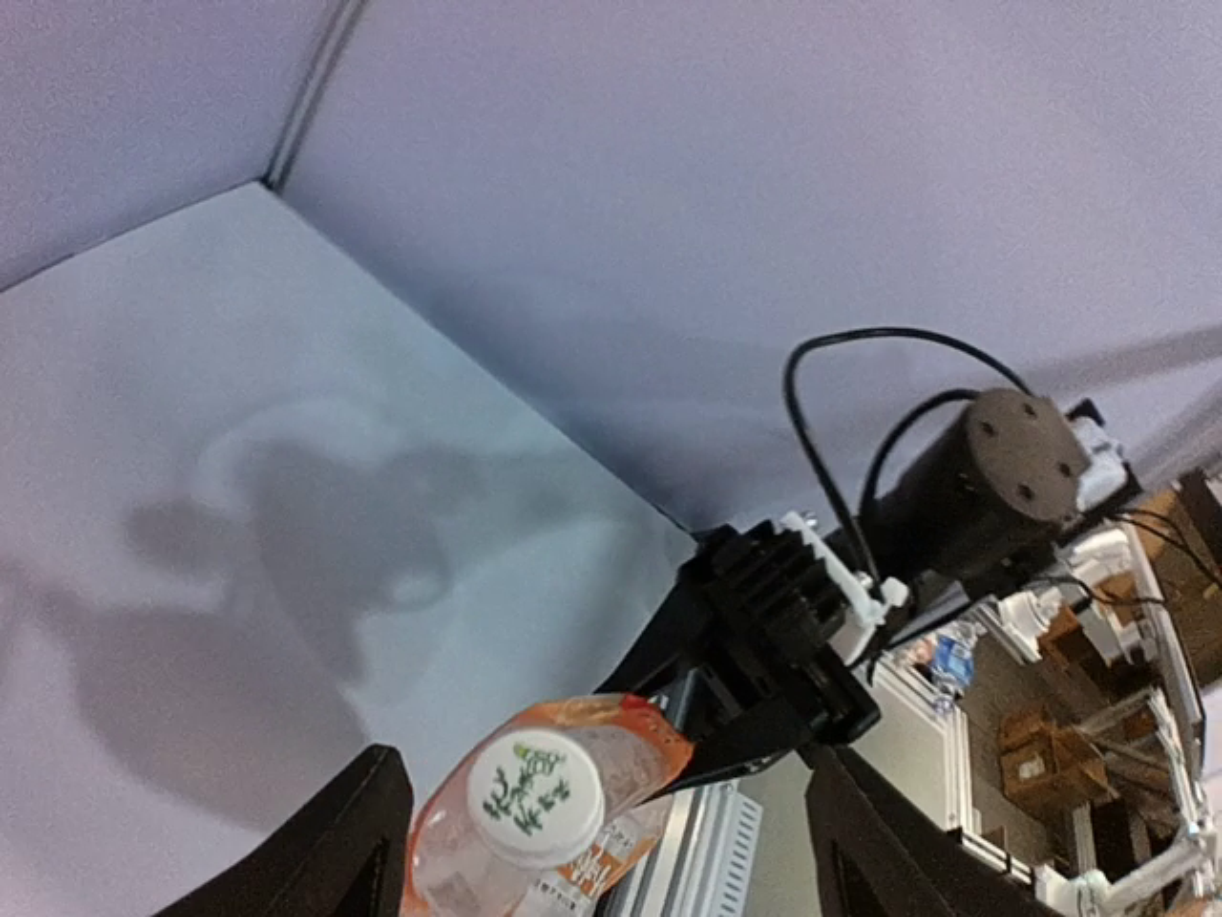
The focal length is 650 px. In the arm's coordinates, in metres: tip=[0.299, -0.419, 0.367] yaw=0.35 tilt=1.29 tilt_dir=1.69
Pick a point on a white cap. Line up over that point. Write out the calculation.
White cap: at (537, 803)
Where the gripper would land: (478, 819)
Offset right in the picture ≈ 0.010 m
Offset up in the picture ≈ 0.005 m
Picture right, in the arm's axes = (cos(yaw), sin(yaw)) = (cos(0.35), sin(0.35)) = (0.939, 0.343)
Picture up, in the arm's axes = (-sin(yaw), cos(yaw)) = (-0.343, 0.939)
Move = offset right × picture right + offset up × picture up = 0.010 × (0.939, 0.343) + 0.005 × (-0.343, 0.939) = (0.008, 0.008) m
Goal = tip + move = (0.299, -0.419) + (0.008, 0.008) = (0.307, -0.411) m
Length of the move = √(0.008² + 0.008²) = 0.011 m
Lined up already (within 0.02 m)? 0.011 < 0.02, so yes
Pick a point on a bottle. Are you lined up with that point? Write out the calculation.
Bottle: at (566, 768)
Where the gripper would land: (478, 819)
Offset right in the picture ≈ 0.014 m
Offset up in the picture ≈ 0.012 m
Picture right, in the arm's axes = (cos(yaw), sin(yaw)) = (cos(0.35), sin(0.35)) = (0.939, 0.343)
Picture up, in the arm's axes = (-sin(yaw), cos(yaw)) = (-0.343, 0.939)
Move = offset right × picture right + offset up × picture up = 0.014 × (0.939, 0.343) + 0.012 × (-0.343, 0.939) = (0.009, 0.016) m
Goal = tip + move = (0.299, -0.419) + (0.009, 0.016) = (0.308, -0.403) m
Length of the move = √(0.009² + 0.016²) = 0.018 m
Lined up (within 0.02 m)? 0.018 < 0.02, so yes
